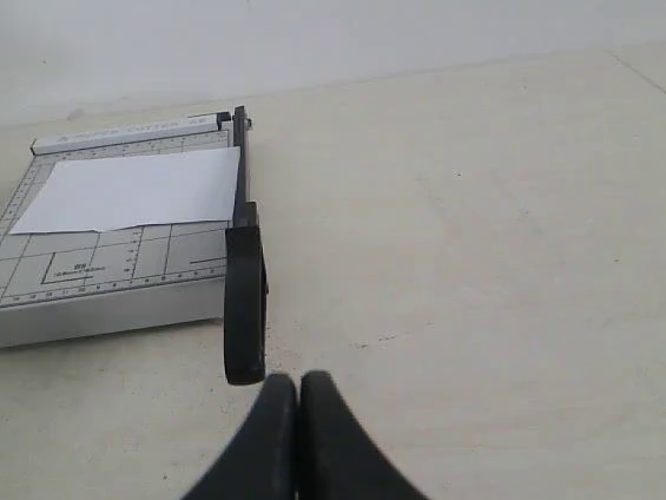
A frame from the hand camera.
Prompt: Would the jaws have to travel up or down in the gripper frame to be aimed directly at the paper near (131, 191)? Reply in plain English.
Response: In the end effector's frame, pointing straight at the paper near (131, 191) requires the gripper to move down.

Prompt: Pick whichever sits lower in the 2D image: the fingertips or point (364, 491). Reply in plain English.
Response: In the 2D image, point (364, 491) appears lower than the fingertips.

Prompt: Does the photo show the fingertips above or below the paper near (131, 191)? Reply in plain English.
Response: In the photo, the fingertips are below the paper near (131, 191).

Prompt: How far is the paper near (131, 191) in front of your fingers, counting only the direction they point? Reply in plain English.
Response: Measured along the approach axis, the fingertips are short of the paper near (131, 191) by 33.7 centimeters.

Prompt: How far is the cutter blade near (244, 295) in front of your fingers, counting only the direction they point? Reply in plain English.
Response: Measured along the approach axis, the fingertips are short of the cutter blade near (244, 295) by 16.2 centimeters.

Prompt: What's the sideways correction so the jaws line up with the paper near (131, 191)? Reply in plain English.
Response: Taken left-right from the claw, the paper near (131, 191) is located 12.6 centimeters left.

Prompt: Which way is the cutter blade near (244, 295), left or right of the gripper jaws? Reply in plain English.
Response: For alignment with the cutter blade near (244, 295), the direction of travel is left.

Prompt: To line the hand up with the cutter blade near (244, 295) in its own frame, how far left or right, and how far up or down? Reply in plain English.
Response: To center the cutter blade near (244, 295) on the tool axis, the gripper moves 2.5 centimeters left and 4.6 centimeters down.

